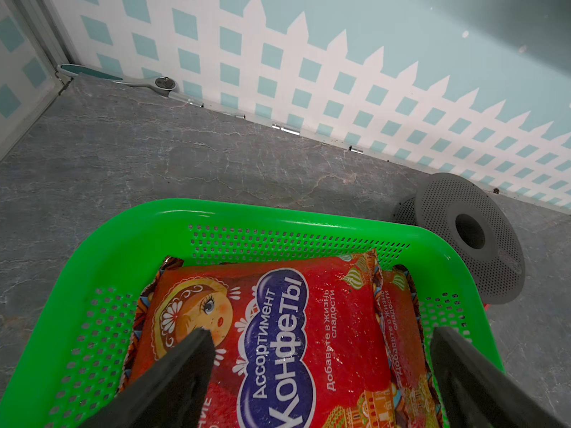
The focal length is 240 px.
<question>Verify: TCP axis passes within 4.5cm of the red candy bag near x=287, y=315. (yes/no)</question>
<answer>no</answer>
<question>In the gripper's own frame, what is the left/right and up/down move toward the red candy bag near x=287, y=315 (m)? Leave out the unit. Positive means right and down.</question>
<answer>-0.028, 0.093</answer>
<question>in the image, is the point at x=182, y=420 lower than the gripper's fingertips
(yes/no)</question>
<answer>yes</answer>
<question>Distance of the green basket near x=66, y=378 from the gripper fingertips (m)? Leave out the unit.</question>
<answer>0.180</answer>
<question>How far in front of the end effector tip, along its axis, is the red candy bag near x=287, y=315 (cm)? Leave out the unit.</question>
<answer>9.1</answer>
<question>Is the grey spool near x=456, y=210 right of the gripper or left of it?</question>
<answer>right</answer>
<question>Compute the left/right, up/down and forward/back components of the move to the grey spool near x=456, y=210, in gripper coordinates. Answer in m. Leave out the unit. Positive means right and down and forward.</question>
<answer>0.215, 0.083, 0.268</answer>
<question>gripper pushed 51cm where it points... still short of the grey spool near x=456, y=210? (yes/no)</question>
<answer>no</answer>
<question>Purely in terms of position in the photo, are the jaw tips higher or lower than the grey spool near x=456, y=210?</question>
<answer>lower</answer>
